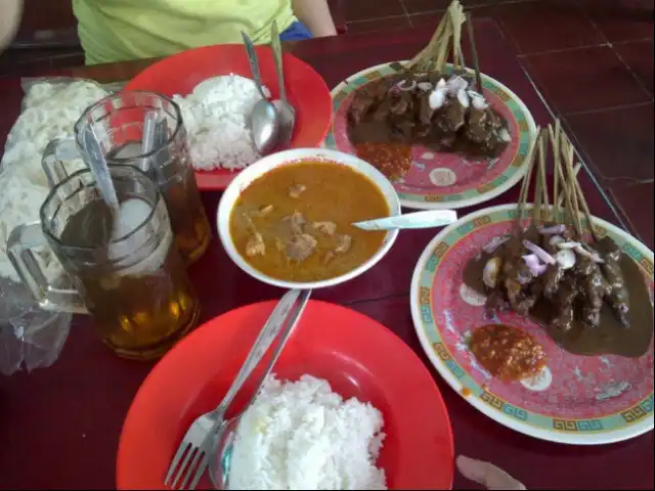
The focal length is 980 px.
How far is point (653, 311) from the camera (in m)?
0.799
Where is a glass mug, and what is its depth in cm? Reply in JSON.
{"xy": [112, 262], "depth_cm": 73.5}
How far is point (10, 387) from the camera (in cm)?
79.4
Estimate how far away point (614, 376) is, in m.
0.770
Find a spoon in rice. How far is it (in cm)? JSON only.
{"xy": [261, 108], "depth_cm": 94.5}
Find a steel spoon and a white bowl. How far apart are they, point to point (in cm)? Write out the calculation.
Steel spoon: pixel (282, 99), depth ≈ 95.5 cm
White bowl: pixel (286, 161), depth ≈ 88.0 cm
Gap across the image ≈ 6.6 cm
Depth gap = 95.5 − 88.0 = 7.5 cm
Distance = √(gap across the image² + depth gap²) = √(6.6² + 7.5²) = 10.0 cm
